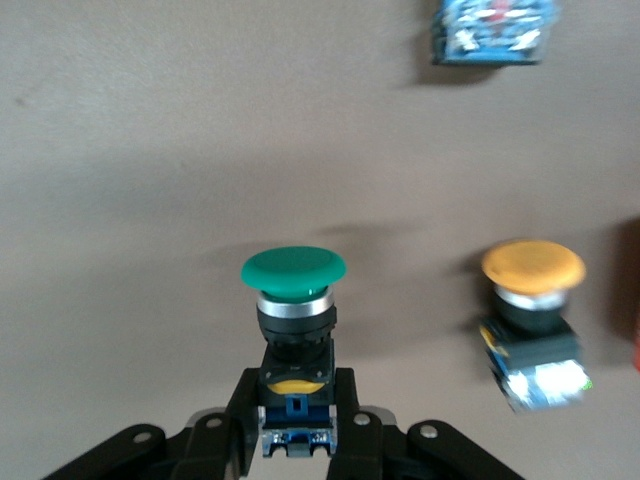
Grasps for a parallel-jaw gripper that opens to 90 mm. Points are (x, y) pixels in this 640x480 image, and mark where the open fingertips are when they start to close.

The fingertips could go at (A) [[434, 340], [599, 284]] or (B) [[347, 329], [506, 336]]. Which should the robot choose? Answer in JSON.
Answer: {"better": "A", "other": "finger_hits_object"}

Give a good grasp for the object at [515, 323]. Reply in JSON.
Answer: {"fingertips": [[456, 330], [579, 305]]}

